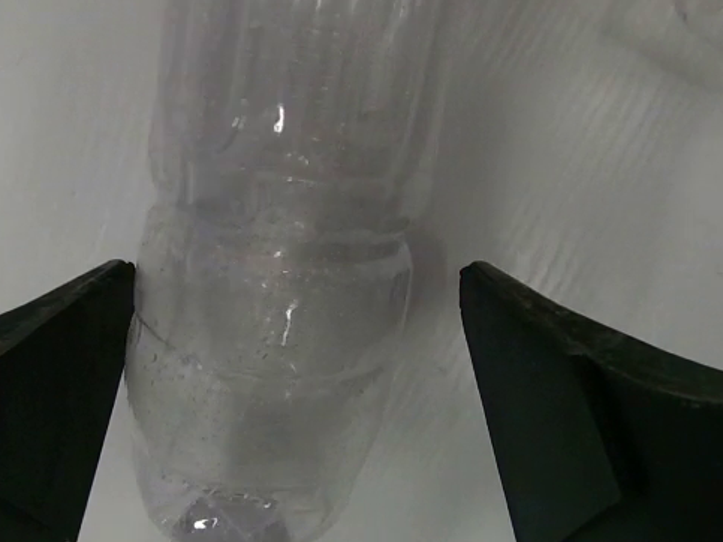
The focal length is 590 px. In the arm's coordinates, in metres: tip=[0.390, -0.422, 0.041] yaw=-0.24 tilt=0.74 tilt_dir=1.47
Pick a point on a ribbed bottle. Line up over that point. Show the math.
Ribbed bottle: at (286, 205)
Where the gripper would land: (300, 258)
Error right in the image ≈ -0.004 m
Error up in the image ≈ 0.013 m
Image right, in the arm's axes = (cos(yaw), sin(yaw)) = (cos(-0.24), sin(-0.24)) = (0.971, -0.238)
Image up, in the arm's axes = (-sin(yaw), cos(yaw)) = (0.238, 0.971)
Move = error right * image right + error up * image up = -0.004 * (0.971, -0.238) + 0.013 * (0.238, 0.971) = (-0.001, 0.014) m
Goal = tip + move = (0.390, -0.422) + (-0.001, 0.014) = (0.389, -0.408) m
Distance to move = sqrt((-0.001)^2 + 0.014^2) = 0.014 m
Lined up before the move (within 0.02 m)? 0.014 < 0.02, so yes
